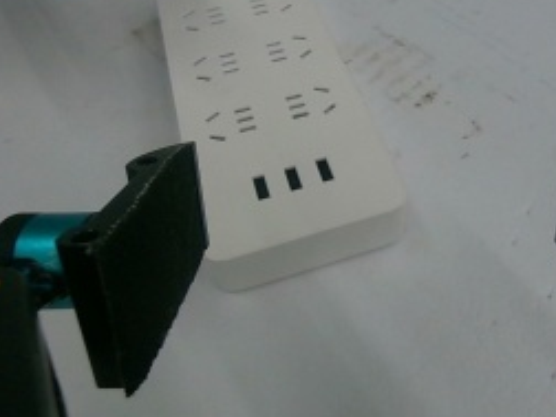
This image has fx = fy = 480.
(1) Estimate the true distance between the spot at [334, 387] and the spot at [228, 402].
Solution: 4.1 centimetres
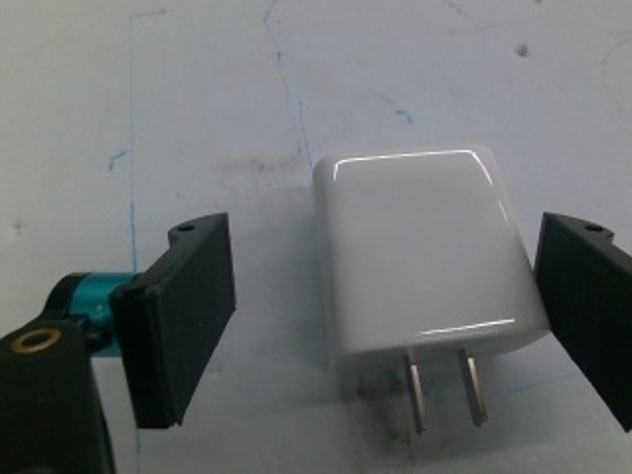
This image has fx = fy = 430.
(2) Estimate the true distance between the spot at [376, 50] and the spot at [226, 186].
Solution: 7.7 centimetres
